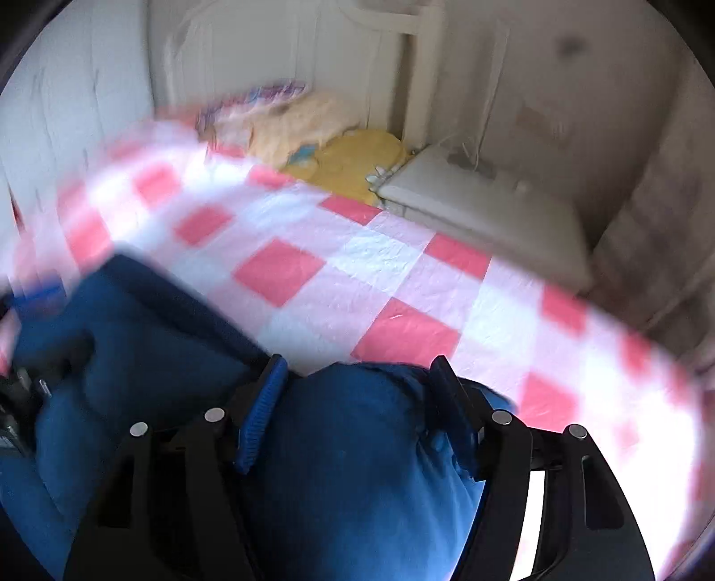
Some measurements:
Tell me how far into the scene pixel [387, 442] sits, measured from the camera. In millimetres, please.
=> around 82 millimetres
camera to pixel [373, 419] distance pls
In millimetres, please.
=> around 89 millimetres
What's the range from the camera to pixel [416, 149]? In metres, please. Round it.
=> around 0.80 metres
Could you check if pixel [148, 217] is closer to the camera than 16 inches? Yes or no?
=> yes
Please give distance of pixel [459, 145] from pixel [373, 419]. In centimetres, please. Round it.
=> around 93 centimetres
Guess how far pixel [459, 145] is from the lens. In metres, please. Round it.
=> around 0.77 metres
